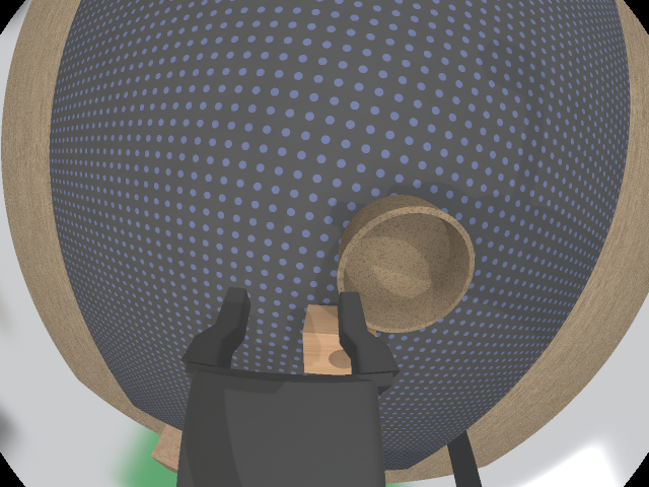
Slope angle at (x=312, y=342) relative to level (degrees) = 0
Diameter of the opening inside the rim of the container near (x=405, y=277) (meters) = 0.098
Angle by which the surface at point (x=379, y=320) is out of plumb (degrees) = 1
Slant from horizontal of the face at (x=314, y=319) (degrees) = 90
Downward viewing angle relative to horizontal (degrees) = 67
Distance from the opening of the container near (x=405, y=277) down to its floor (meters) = 0.039
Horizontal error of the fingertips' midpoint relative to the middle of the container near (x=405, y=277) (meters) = 0.077
